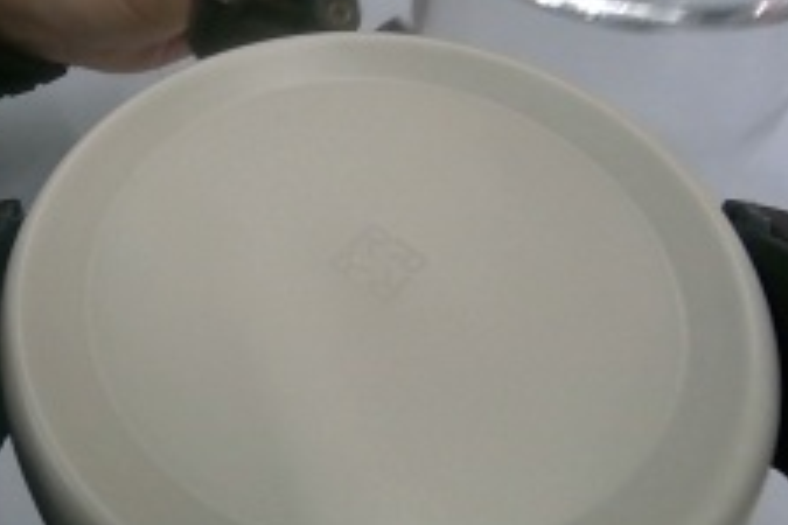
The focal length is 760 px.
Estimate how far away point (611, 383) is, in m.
0.071
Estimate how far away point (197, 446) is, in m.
0.066
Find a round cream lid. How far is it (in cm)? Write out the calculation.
Pixel: (390, 327)
Opposite edges: (5, 321), (768, 321)
Span in the image = 768 - 5 = 763 px
Real span ~ 7.4 cm
Depth = focal length * real span / span in the image = 760 * 7.4 / 763 = 7.4 cm
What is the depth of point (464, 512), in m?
0.063
